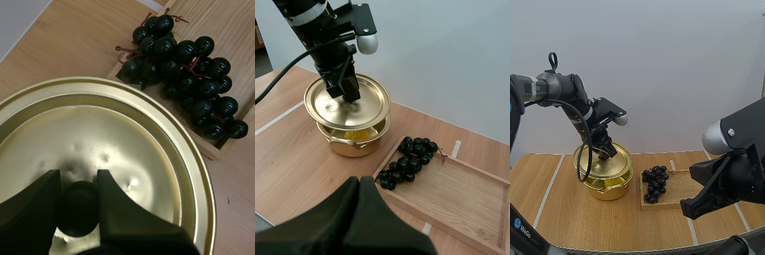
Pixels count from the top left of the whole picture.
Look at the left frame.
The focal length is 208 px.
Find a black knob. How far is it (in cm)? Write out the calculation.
Position in the image: (78, 207)
Edge pixels: (77, 181), (77, 237)
Span in pixels = 237 - 181 = 56 px
Real span ≈ 3.1 cm
Depth = focal length × real span / span in pixels = 208 × 3.1 / 56 = 11.5 cm
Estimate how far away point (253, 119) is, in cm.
24.7
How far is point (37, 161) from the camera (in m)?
0.142
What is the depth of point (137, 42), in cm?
23.7
